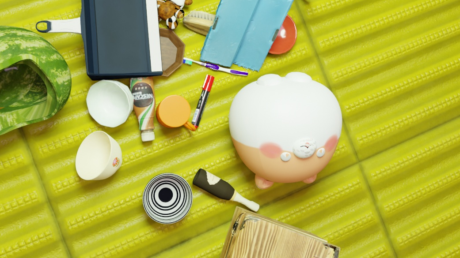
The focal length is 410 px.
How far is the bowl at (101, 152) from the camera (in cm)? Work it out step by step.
Edge pixels: (98, 130), (98, 180)
Physical size ≈ 11.9 cm
Size in pixels = 180 - 130 = 50 px
Depth = focal length × physical size / size in pixels = 410 × 11.9 / 50 = 97.6 cm
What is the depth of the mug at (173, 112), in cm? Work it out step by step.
Edge pixels: (155, 112), (190, 112)
Physical size ≈ 8.6 cm
Size in pixels = 190 - 155 = 35 px
Depth = focal length × physical size / size in pixels = 410 × 8.6 / 35 = 100.7 cm
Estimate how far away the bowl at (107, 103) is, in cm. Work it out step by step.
Edge pixels: (109, 79), (109, 127)
Physical size ≈ 11.7 cm
Size in pixels = 127 - 79 = 48 px
Depth = focal length × physical size / size in pixels = 410 × 11.7 / 48 = 99.9 cm
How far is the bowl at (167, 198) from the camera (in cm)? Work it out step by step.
Edge pixels: (167, 173), (167, 224)
Physical size ≈ 12.6 cm
Size in pixels = 224 - 173 = 51 px
Depth = focal length × physical size / size in pixels = 410 × 12.6 / 51 = 101.3 cm
